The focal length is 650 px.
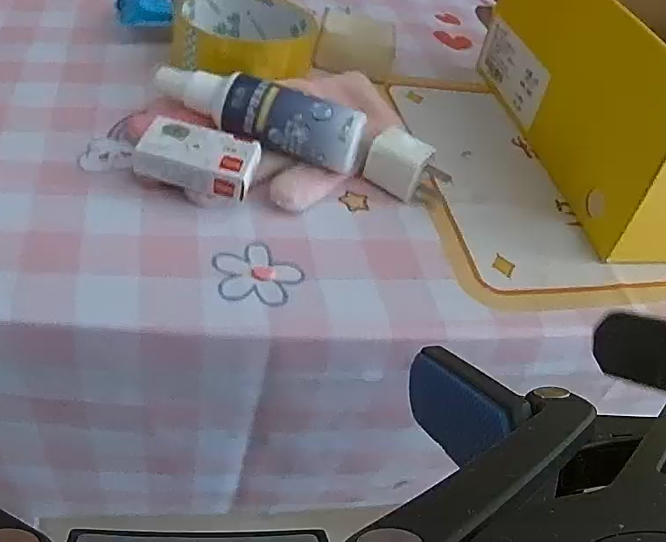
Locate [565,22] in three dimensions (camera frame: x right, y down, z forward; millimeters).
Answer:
(148, -144, 362)

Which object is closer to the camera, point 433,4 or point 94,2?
point 94,2

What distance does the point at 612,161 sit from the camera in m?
0.330

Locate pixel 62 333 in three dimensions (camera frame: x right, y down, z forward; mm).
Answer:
(-103, 26, 238)

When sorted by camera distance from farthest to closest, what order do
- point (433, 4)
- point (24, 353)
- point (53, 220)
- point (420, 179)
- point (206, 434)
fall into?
point (433, 4) → point (420, 179) → point (206, 434) → point (53, 220) → point (24, 353)

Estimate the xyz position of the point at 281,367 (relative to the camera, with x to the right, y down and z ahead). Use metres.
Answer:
(-0.021, 0.040, 0.270)

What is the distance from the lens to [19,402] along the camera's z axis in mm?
262

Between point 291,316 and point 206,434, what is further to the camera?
point 206,434

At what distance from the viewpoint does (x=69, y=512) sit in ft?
1.196

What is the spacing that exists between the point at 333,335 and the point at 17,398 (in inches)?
5.53

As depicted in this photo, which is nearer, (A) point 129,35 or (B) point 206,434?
(B) point 206,434

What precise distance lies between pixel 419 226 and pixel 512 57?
17.7cm

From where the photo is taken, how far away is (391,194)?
1.115ft

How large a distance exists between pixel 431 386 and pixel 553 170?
0.291 meters

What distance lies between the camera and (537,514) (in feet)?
0.229

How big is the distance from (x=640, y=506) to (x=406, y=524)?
0.095 feet

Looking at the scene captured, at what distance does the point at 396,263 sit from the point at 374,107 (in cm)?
9.7

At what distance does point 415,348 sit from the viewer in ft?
0.914

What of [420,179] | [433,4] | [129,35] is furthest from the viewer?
[433,4]

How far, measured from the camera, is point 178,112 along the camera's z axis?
1.083ft

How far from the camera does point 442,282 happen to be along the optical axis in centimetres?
30.2

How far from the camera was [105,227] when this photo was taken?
0.907 ft

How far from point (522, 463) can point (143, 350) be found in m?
0.195
